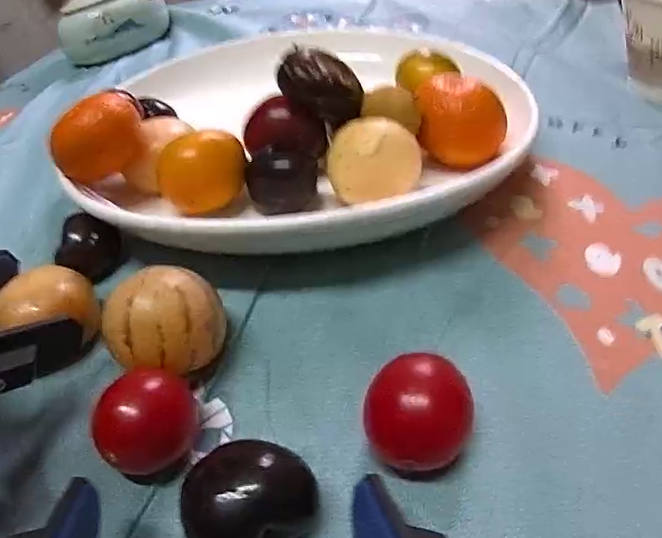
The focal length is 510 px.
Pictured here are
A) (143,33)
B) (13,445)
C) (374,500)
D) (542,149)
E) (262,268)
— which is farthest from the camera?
(143,33)

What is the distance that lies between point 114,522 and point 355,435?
0.08 m

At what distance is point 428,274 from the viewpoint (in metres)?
0.19

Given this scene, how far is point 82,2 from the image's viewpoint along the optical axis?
1.619ft

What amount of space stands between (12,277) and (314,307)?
4.88 inches

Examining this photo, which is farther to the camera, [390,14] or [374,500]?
[390,14]

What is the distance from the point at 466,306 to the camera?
7.07 inches

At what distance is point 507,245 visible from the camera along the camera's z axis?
20.4cm

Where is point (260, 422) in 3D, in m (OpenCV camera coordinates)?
(-0.021, 0.047, 0.150)

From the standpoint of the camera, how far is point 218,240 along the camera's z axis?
17.6 centimetres

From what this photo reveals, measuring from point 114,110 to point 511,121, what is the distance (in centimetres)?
19.0

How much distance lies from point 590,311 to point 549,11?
1.514ft

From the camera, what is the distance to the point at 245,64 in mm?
352

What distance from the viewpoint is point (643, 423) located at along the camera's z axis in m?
0.14

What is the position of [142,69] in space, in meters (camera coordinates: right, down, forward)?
(-0.175, -0.206, 0.455)

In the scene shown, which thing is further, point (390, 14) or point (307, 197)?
point (390, 14)

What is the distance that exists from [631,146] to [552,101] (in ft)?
0.22

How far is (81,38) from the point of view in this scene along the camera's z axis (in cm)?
49.8

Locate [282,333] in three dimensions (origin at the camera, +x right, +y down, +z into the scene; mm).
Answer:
(-17, 22, 177)

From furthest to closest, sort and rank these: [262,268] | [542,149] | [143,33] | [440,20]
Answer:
[143,33] > [440,20] > [542,149] > [262,268]

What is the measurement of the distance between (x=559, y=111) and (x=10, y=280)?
323 mm

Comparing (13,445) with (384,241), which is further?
(384,241)

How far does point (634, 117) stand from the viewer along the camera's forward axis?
11.49 inches
